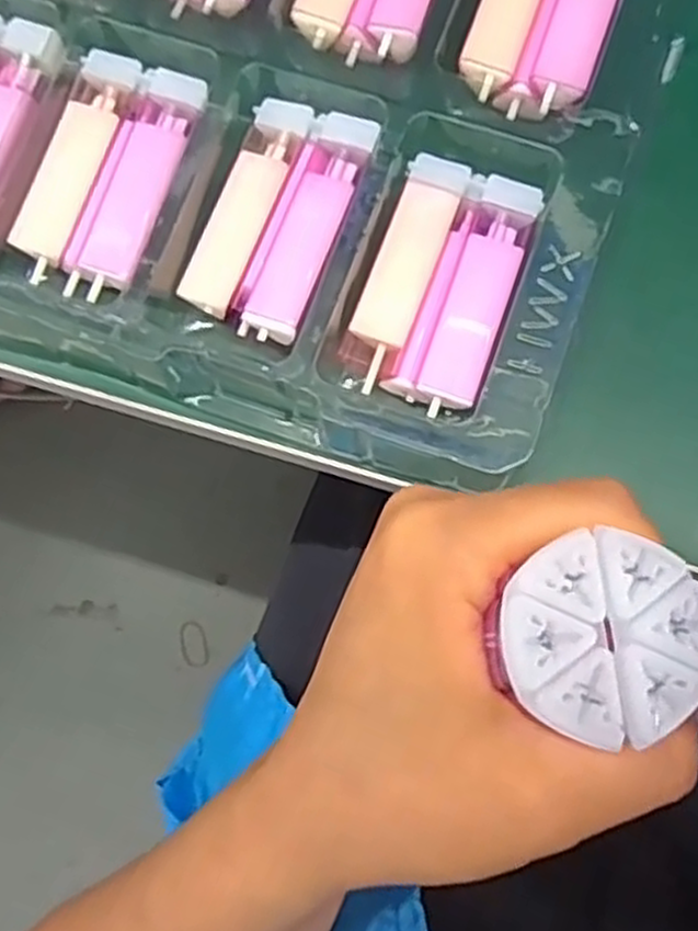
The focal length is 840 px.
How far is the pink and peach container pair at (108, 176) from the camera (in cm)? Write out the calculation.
Opposite edges: (159, 67), (64, 296)
Physical span ≈ 7.5 cm
Apparent span = √((159 - 64)² + (296 - 67)²) = 248 px
Distance from the camera = focal length · physical span / apparent span = 840 · 7.5 / 248 = 25.4 cm
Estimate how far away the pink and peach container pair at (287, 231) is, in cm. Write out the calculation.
Opposite edges: (334, 111), (239, 337)
Physical span ≈ 7.2 cm
Apparent span = √((334 - 239)² + (337 - 111)²) = 245 px
Distance from the camera = focal length · physical span / apparent span = 840 · 7.2 / 245 = 24.7 cm
